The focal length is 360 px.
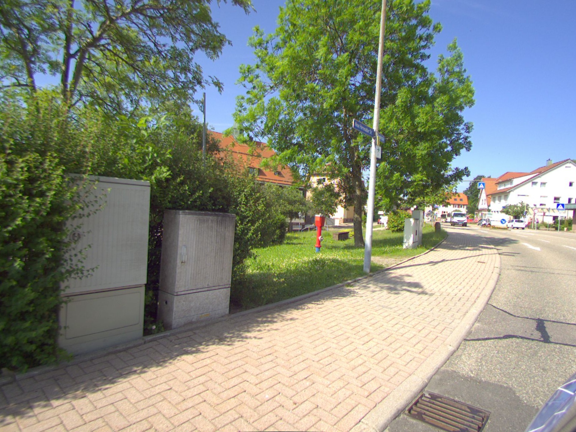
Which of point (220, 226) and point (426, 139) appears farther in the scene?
point (426, 139)

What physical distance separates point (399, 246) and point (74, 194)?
44.0ft

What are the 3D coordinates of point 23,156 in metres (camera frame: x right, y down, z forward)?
(-2.05, -0.45, 2.73)

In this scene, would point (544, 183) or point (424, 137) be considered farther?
point (544, 183)

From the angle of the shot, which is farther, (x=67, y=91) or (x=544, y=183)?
(x=544, y=183)

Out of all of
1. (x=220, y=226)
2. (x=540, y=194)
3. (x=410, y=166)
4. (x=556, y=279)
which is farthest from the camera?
(x=540, y=194)

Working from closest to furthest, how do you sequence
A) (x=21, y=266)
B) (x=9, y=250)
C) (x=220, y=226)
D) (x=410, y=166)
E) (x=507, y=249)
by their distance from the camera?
(x=21, y=266) < (x=9, y=250) < (x=220, y=226) < (x=410, y=166) < (x=507, y=249)

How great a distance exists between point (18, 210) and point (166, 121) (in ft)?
5.24

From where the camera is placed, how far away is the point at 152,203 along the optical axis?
3815mm

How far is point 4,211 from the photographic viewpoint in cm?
254

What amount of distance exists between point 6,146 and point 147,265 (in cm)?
208

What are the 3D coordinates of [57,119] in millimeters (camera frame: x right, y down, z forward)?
(-2253, -910, 3452)

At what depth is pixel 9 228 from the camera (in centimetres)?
244

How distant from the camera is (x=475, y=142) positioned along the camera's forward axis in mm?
15992

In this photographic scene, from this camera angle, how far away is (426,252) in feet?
38.9

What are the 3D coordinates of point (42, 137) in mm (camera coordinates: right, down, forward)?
(-2222, -680, 3191)

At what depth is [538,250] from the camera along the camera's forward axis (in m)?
15.0

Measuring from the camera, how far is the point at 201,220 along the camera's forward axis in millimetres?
3902

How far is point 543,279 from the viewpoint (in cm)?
825

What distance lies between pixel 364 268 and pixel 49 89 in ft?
21.4

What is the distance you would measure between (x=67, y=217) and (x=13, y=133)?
75cm

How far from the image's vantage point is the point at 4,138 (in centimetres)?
271

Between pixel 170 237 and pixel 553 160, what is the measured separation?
88441 mm
